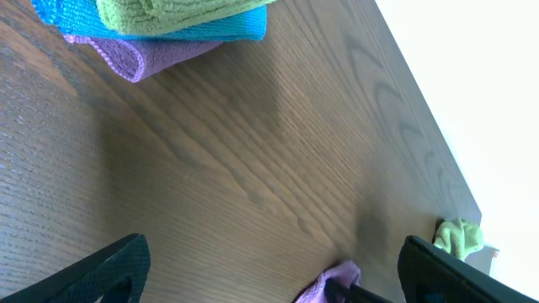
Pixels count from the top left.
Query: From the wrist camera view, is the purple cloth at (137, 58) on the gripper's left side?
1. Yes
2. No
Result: 1
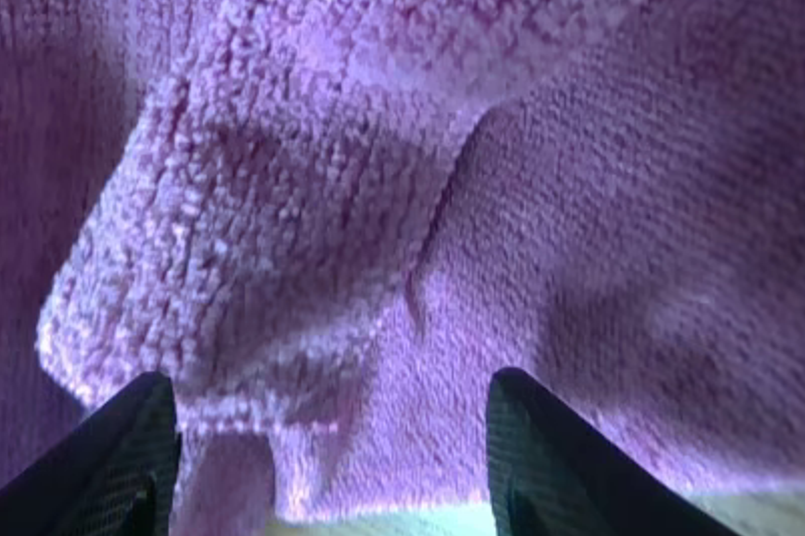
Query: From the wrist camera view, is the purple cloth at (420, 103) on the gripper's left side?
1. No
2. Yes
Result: 1
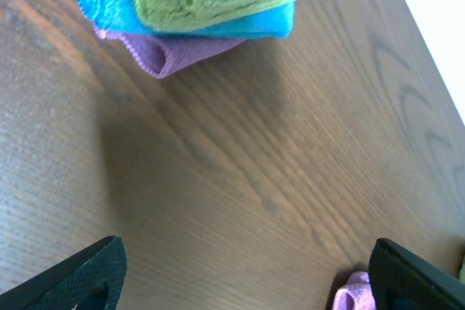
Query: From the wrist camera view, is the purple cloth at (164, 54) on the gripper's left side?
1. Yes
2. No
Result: 1
